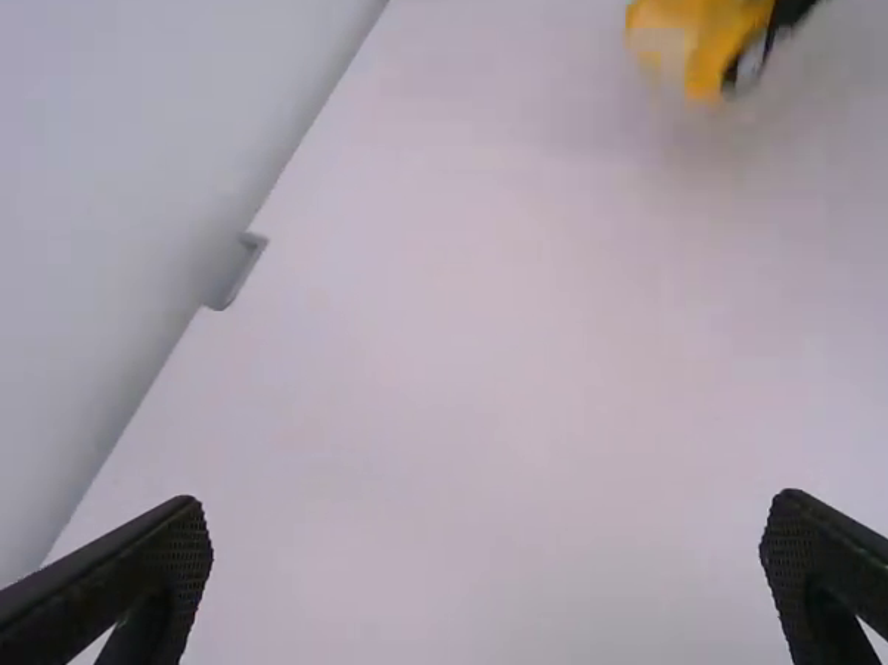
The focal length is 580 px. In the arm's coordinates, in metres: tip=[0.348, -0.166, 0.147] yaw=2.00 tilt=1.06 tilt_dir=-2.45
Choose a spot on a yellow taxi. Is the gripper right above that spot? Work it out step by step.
Yellow taxi: at (713, 18)
Going straight down, the gripper lands at: (677, 607)
Gap right in the picture ≈ 0.068 m
Gap up in the picture ≈ 0.195 m
Picture right, in the arm's axes = (cos(yaw), sin(yaw)) = (cos(2.00), sin(2.00)) = (-0.416, 0.909)
Picture up, in the arm's axes = (-sin(yaw), cos(yaw)) = (-0.909, -0.416)
Move = gap right × picture right + gap up × picture up = 0.068 × (-0.416, 0.909) + 0.195 × (-0.909, -0.416) = (-0.206, -0.019) m
Goal = tip + move = (0.348, -0.166) + (-0.206, -0.019) = (0.142, -0.185) m
Distance to move = √((-0.206)² + (-0.019)²) = 0.207 m
Lined up (within 0.02 m)? 0.207 ≥ 0.02, so no
